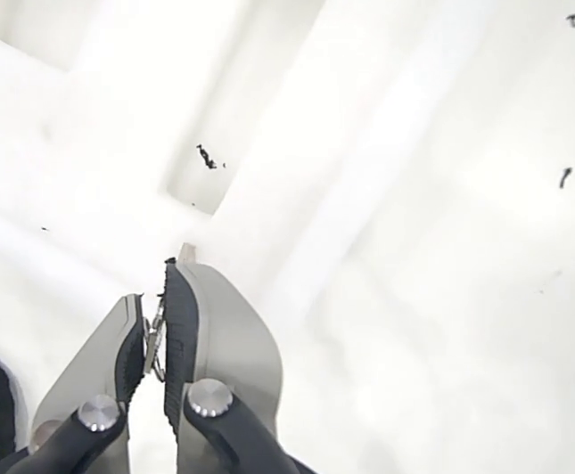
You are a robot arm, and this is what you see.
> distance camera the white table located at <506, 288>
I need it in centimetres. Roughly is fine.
20 cm
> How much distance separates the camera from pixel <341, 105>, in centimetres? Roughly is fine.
18 cm
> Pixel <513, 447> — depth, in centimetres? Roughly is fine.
22 cm
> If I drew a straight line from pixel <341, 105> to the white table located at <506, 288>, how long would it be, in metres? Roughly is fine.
0.11 m
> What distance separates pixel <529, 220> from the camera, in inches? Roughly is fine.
8 in
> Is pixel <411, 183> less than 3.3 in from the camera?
no
